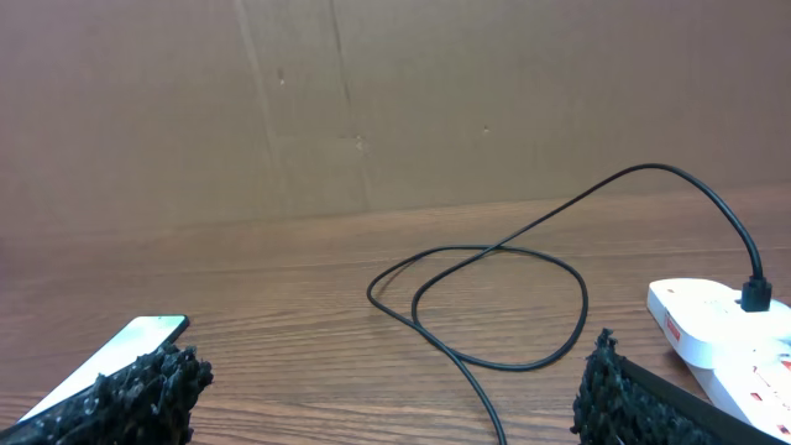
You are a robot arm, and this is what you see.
Robot, how far forward along the gripper's axis is the phone from your fingertips? 0.273 m
need to line the fingers up with the white adapter, which way, left or right? right
Where does the phone sit, left or right, with respect to the gripper? left
What forward distance along the gripper's pointing direction separates the fingertips from the white adapter? 0.129 m
